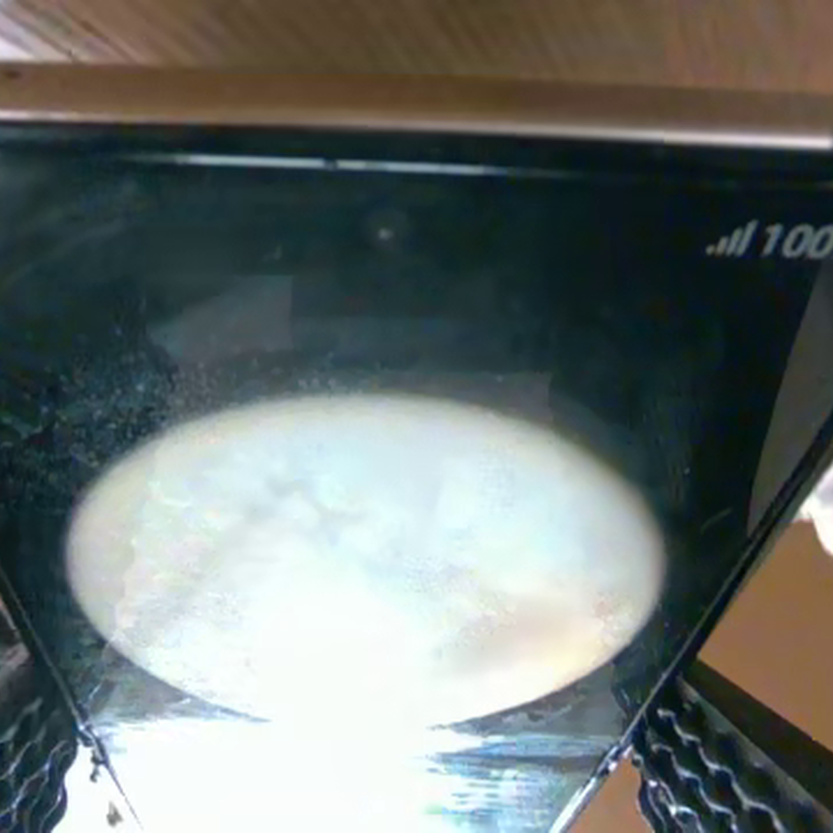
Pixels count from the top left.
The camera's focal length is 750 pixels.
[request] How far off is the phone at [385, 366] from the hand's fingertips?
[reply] Something like 54 mm.
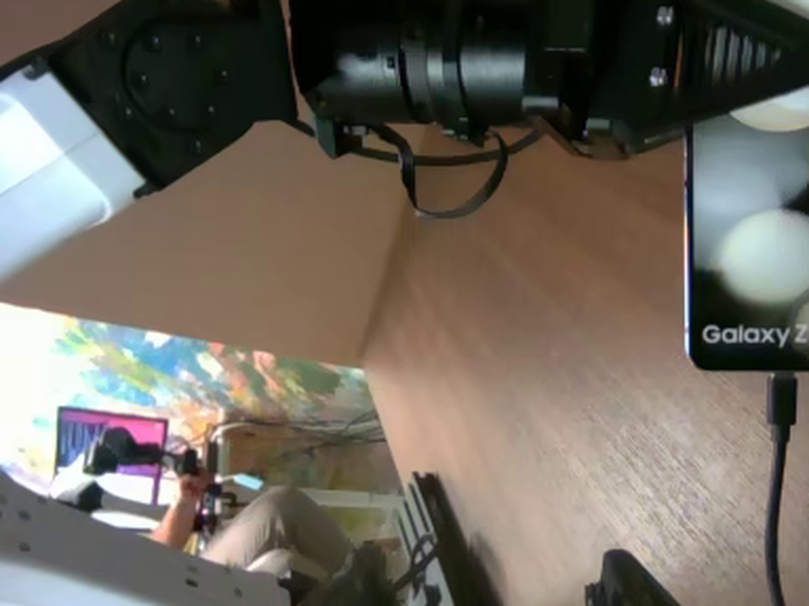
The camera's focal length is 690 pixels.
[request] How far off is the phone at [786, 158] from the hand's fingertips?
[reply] Something like 210 mm.
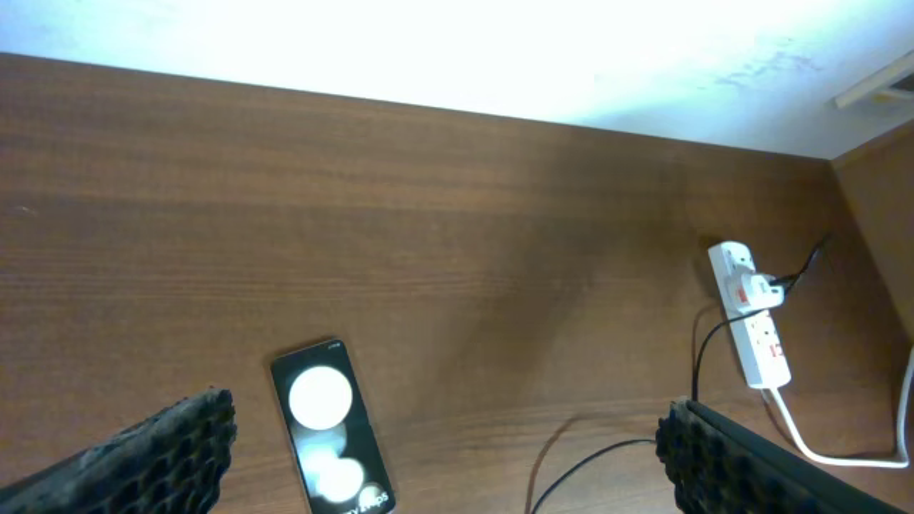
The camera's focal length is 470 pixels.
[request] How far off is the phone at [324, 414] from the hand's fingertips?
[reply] Something like 370 mm.
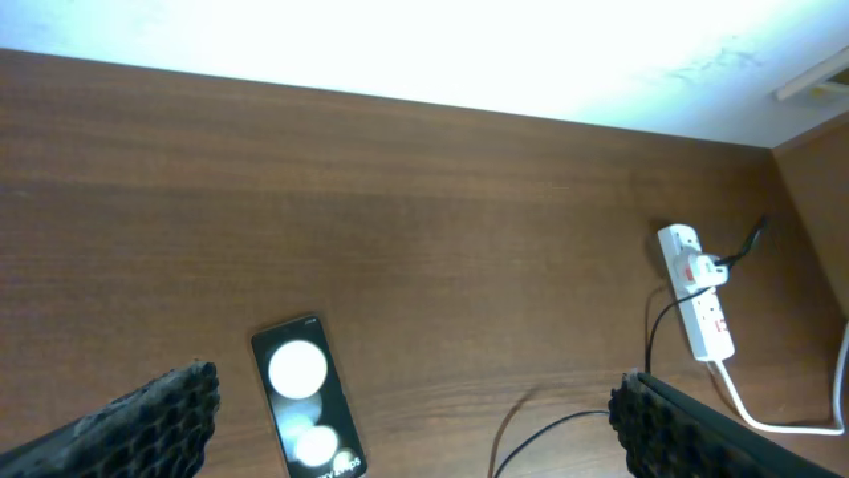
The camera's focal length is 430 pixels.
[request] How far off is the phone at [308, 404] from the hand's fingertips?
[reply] Something like 371 mm.
